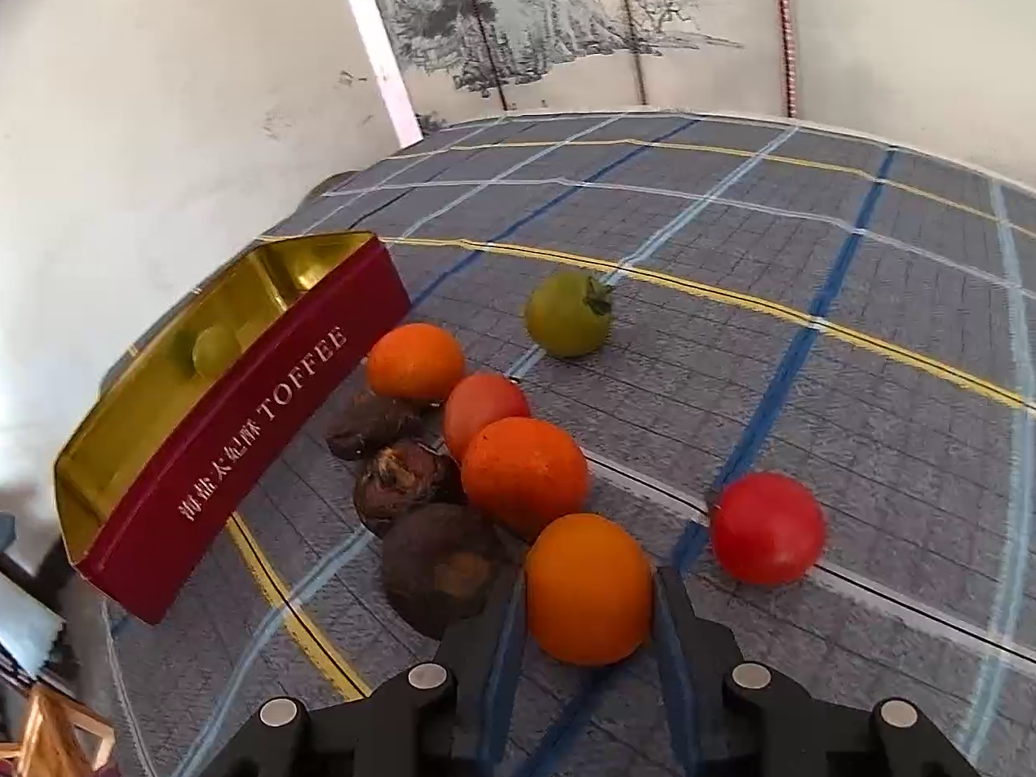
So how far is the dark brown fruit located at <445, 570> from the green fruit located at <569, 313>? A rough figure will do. 0.11m
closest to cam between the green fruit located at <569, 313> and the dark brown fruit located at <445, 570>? The dark brown fruit
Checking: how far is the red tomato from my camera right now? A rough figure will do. 0.12m
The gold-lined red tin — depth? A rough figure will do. 0.18m
